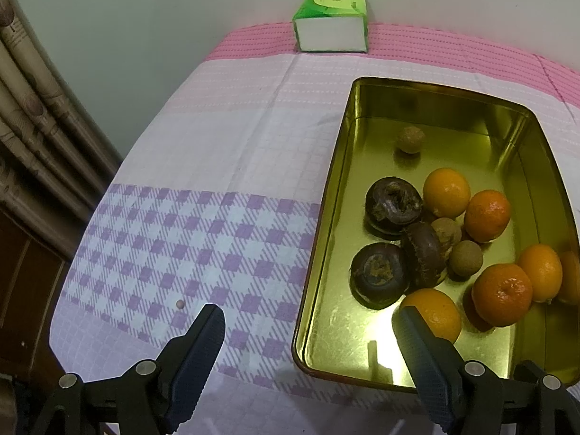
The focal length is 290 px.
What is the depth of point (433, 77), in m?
0.296
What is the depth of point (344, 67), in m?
0.318
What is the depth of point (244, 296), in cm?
19.4
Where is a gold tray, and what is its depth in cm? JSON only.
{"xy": [493, 140], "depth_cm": 23.4}
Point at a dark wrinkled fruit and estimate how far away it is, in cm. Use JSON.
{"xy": [377, 271], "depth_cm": 16.9}
